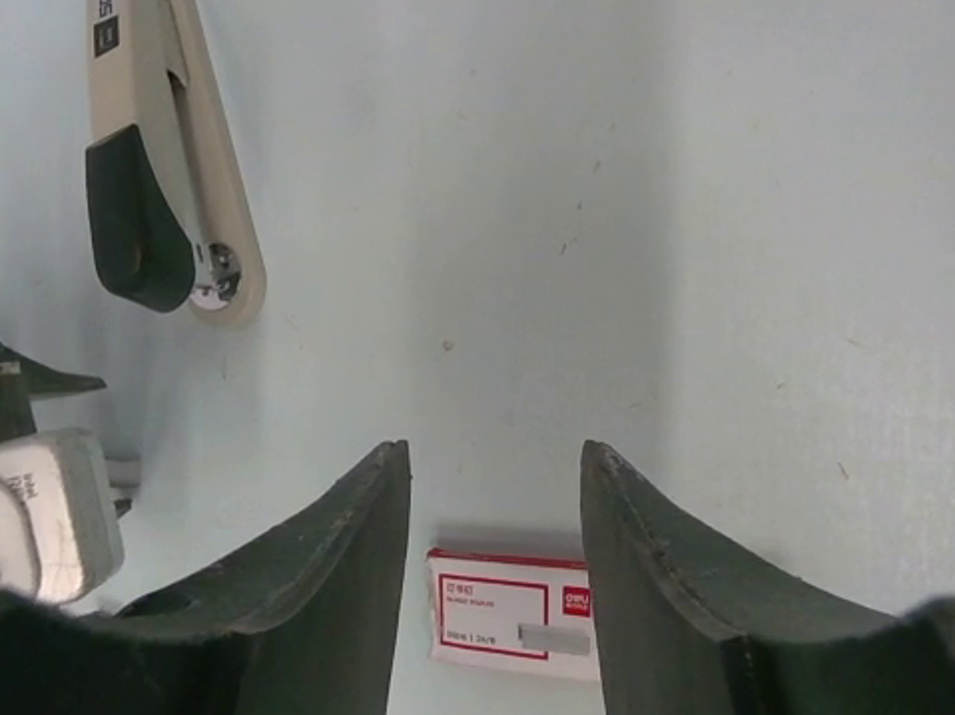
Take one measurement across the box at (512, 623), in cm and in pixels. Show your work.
Physical span: about 4.0 cm
Edge pixels: (509, 671), (518, 555)
Span in pixels = sqrt((518 - 509)^2 + (671 - 555)^2) = 116 px
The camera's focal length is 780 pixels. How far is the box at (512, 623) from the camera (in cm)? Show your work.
Distance from the camera = focal length * physical span / span in pixels = 780 * 4.0 / 116 = 26.9 cm
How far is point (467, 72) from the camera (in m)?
0.286
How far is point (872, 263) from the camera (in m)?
0.238
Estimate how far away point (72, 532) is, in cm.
17.5
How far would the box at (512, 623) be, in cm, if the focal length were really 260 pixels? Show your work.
Distance from the camera = focal length * physical span / span in pixels = 260 * 4.0 / 116 = 9.0 cm
